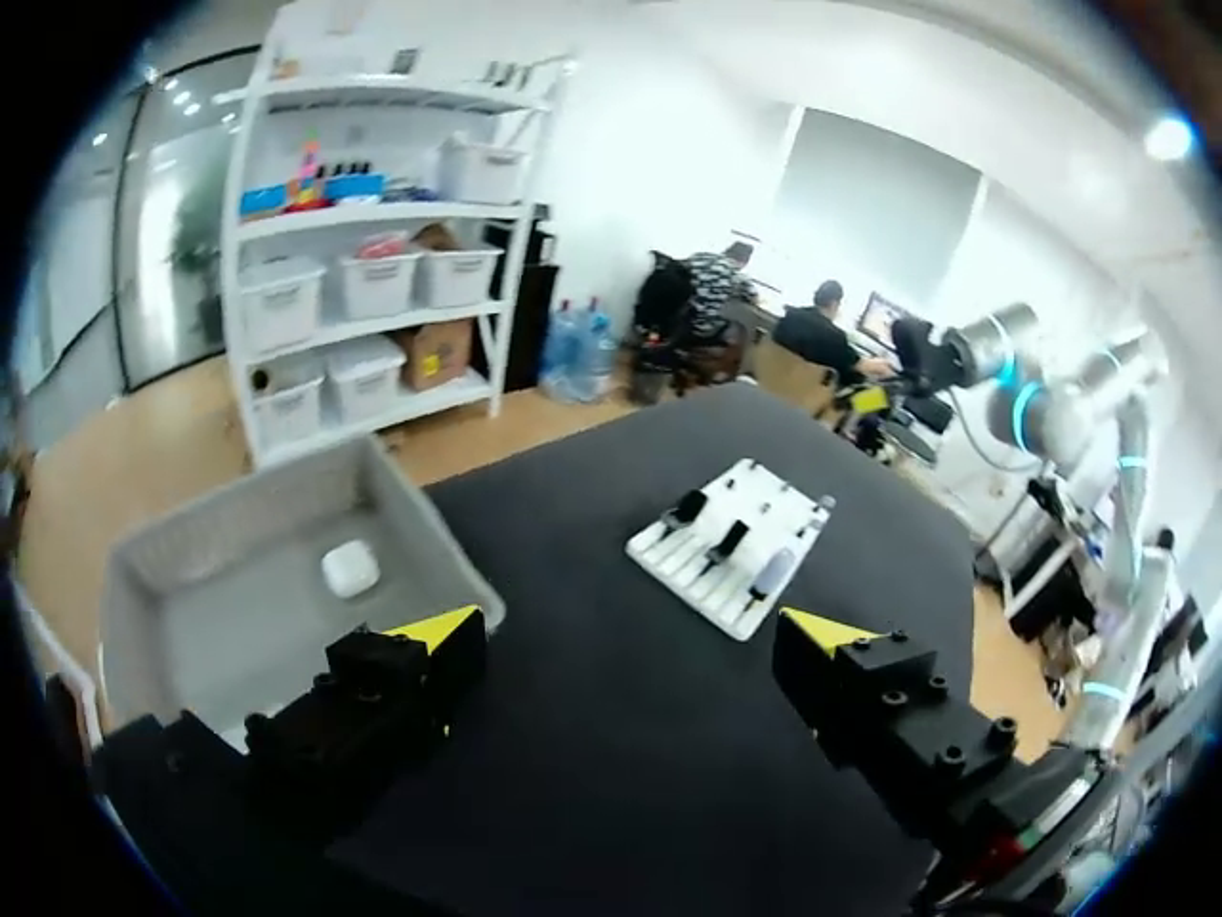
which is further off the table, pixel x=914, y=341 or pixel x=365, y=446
Pixel x=914, y=341 is higher.

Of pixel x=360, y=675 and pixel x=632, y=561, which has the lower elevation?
Pixel x=632, y=561 is lower.

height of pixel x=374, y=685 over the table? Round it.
It's 0.23 meters up.

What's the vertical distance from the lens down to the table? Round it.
The camera is at 0.31 meters.

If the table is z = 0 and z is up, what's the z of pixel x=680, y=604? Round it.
Its height is 0.00 meters.

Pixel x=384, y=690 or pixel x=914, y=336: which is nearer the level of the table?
It's pixel x=384, y=690.

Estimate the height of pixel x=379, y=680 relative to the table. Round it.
Its height is 0.23 meters.

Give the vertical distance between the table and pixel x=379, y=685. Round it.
Its height is 0.23 meters.

